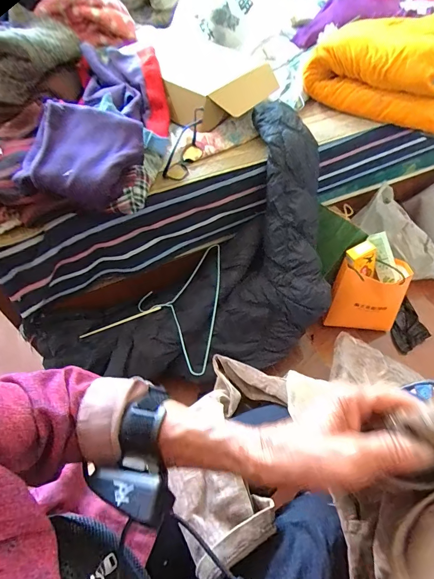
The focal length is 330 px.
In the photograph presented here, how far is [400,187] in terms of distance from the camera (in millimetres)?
1159

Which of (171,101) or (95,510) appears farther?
(171,101)

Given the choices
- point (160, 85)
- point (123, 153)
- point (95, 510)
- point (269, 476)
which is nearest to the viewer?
point (269, 476)

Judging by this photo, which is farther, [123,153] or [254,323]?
[254,323]

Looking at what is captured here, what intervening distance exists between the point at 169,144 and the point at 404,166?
2.539ft

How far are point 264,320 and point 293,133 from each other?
465 mm

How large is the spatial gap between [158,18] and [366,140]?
0.934 metres

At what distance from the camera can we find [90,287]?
0.831 m

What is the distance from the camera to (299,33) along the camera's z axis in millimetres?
1124

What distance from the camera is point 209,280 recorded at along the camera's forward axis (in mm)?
873

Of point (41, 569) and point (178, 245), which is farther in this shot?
point (178, 245)

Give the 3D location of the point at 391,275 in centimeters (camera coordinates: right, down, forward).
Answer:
(47.8, -3.9, 91.5)

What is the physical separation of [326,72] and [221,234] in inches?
19.91

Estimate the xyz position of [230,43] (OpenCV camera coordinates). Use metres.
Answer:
(0.044, -0.784, 1.069)

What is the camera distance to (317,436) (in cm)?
23.0

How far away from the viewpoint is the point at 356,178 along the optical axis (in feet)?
3.304

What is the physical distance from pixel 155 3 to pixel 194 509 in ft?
4.643

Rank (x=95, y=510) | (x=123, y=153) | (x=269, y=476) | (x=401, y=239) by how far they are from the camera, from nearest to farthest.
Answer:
(x=269, y=476) < (x=95, y=510) < (x=123, y=153) < (x=401, y=239)

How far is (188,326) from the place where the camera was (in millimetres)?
833

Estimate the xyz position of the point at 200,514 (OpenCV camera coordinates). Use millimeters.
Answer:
(-19, 262, 390)

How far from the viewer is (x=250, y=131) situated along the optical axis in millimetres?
854

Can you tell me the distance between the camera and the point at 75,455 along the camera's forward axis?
29.3cm

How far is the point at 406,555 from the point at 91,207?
0.661 metres
